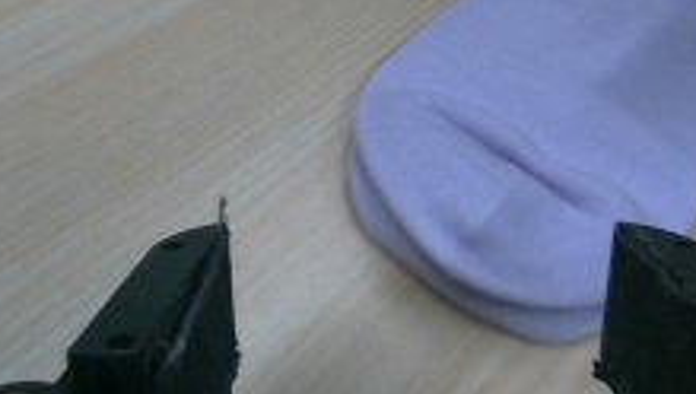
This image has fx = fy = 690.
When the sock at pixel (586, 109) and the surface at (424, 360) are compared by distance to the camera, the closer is the surface at (424, 360).
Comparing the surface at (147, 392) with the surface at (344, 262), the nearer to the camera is the surface at (147, 392).
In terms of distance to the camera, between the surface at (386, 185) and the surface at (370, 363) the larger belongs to the surface at (386, 185).
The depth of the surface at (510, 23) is 20.3 cm.
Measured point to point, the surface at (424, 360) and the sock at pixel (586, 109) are 9.1 cm apart.
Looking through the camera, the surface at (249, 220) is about 14.7 cm away.
